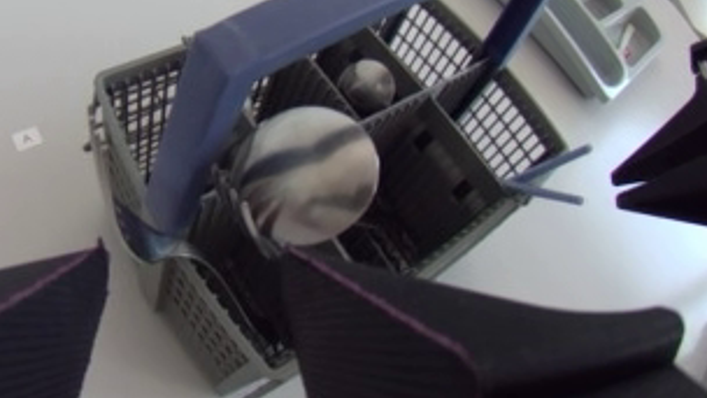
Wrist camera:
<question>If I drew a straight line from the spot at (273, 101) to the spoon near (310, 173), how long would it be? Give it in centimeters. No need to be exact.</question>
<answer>The distance is about 14 centimeters.</answer>
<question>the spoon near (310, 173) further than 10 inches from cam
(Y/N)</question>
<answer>N</answer>
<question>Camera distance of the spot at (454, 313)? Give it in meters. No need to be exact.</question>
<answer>That's 0.07 meters.</answer>
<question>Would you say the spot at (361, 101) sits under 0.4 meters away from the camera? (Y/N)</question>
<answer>Y</answer>
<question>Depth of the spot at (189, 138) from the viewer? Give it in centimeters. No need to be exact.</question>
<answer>Depth: 14 centimeters.</answer>
